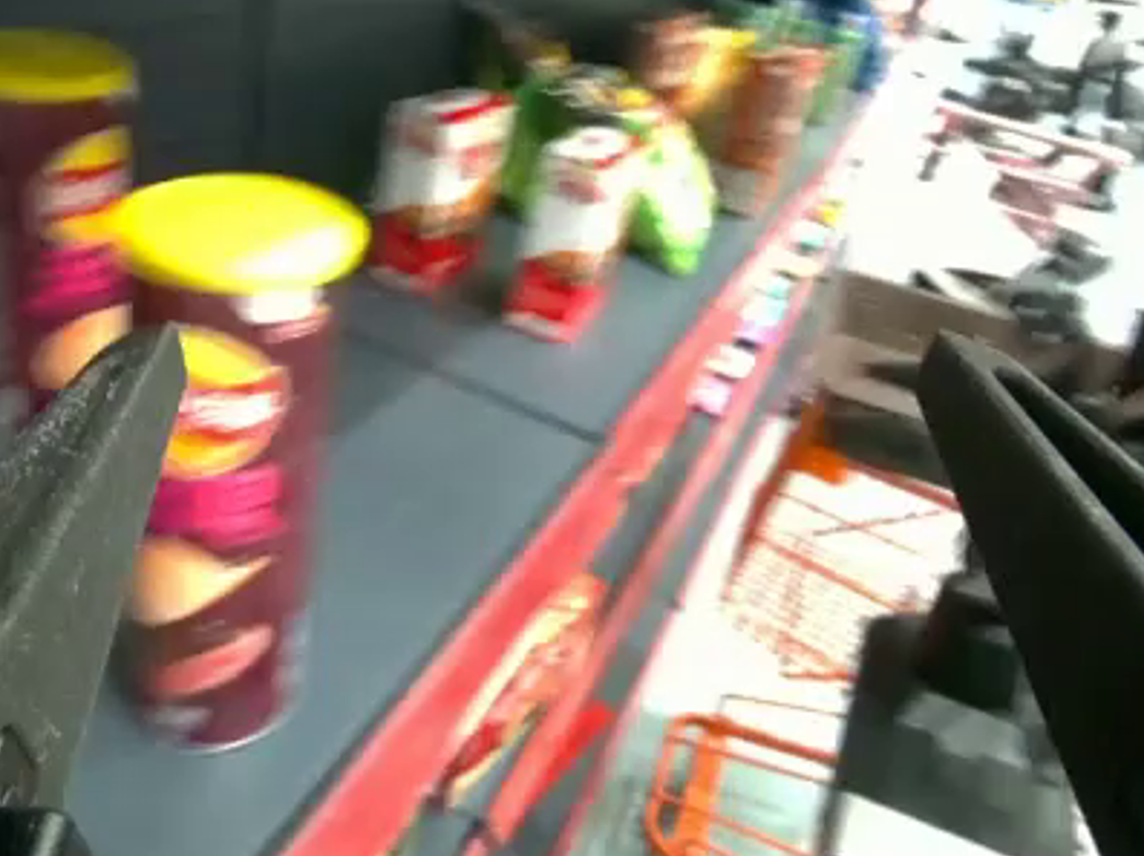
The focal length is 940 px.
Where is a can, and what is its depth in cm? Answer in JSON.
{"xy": [237, 240], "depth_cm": 29.1}
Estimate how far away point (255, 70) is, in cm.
66.8
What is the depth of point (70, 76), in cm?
41.3
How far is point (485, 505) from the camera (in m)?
0.538
